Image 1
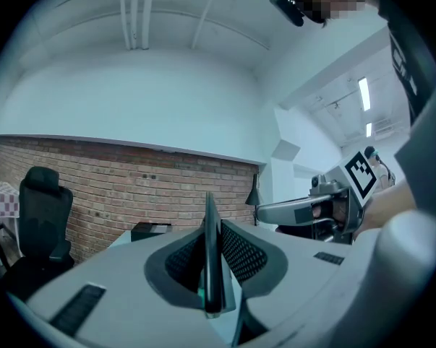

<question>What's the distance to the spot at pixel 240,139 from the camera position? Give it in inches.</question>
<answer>38.7</answer>
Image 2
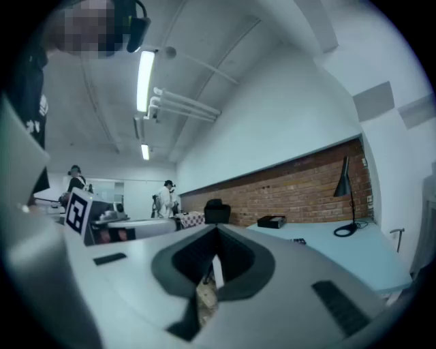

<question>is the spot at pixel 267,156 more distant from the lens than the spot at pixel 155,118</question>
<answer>no</answer>
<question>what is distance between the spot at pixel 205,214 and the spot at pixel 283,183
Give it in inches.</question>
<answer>49.6</answer>
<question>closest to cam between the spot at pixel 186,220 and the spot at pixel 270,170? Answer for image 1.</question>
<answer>spot at pixel 186,220</answer>
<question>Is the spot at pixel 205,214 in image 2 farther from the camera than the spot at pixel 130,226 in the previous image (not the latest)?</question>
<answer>yes</answer>
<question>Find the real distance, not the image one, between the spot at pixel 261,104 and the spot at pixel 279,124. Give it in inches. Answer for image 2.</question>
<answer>15.9</answer>
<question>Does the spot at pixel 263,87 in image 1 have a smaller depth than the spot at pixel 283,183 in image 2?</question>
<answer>no</answer>
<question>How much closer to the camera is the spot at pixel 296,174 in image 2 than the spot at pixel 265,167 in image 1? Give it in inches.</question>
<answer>7.0</answer>
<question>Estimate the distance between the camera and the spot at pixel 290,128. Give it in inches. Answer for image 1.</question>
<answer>40.4</answer>
